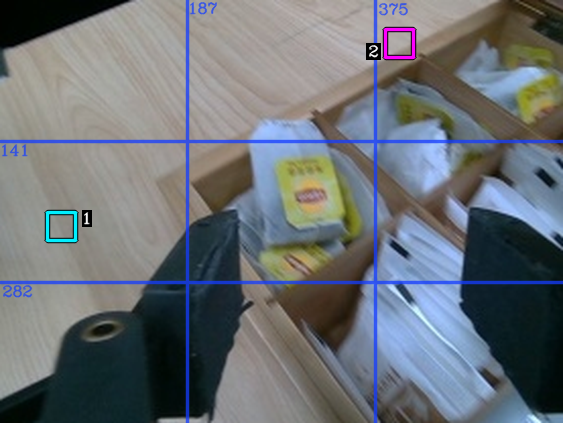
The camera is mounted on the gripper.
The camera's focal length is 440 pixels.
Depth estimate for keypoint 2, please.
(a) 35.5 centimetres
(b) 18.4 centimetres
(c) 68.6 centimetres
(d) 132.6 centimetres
a

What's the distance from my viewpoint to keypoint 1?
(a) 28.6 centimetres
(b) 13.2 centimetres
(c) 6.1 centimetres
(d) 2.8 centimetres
a

